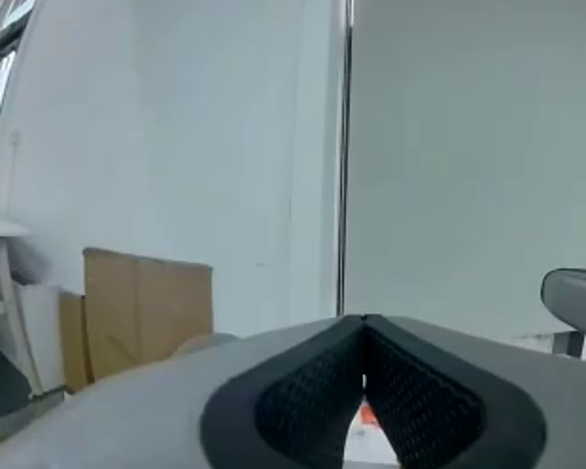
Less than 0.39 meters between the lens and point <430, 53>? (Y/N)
N.
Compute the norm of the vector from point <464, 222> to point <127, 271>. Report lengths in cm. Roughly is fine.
121
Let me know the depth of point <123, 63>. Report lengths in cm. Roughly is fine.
108
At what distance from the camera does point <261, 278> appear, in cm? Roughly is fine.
90
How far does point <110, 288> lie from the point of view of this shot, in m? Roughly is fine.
1.08
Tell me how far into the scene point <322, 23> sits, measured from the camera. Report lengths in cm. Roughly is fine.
75
